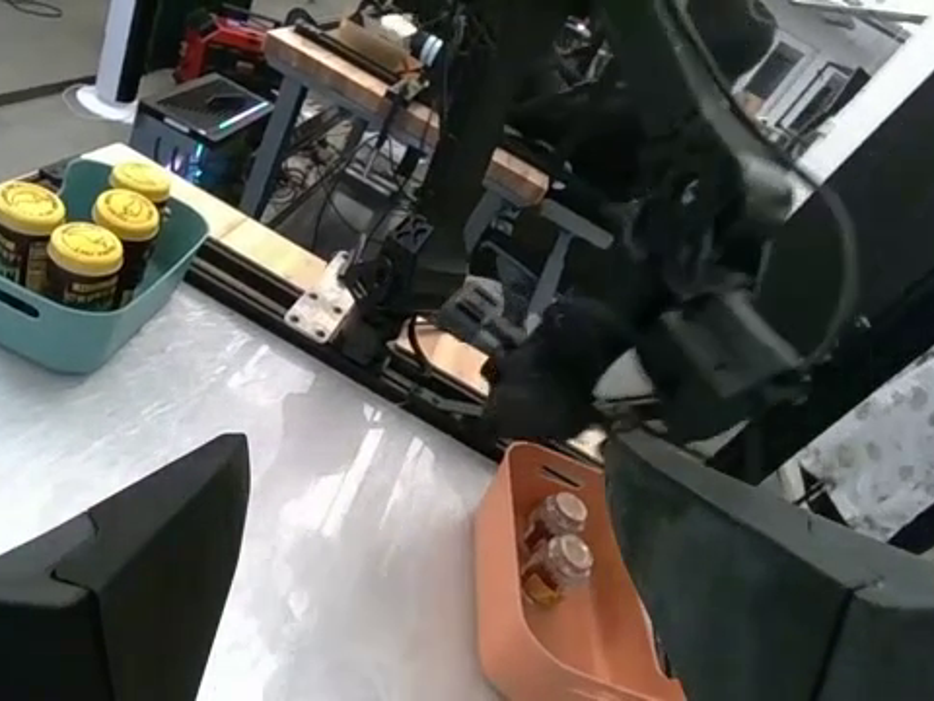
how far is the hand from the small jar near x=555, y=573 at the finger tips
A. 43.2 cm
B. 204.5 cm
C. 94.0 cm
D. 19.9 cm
A. 43.2 cm

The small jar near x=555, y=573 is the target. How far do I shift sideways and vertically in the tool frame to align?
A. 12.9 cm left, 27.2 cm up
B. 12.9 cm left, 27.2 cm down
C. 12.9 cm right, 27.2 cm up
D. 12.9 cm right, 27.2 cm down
D. 12.9 cm right, 27.2 cm down

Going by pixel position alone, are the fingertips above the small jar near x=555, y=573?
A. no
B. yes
B. yes

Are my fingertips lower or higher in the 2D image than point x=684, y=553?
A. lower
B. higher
B. higher

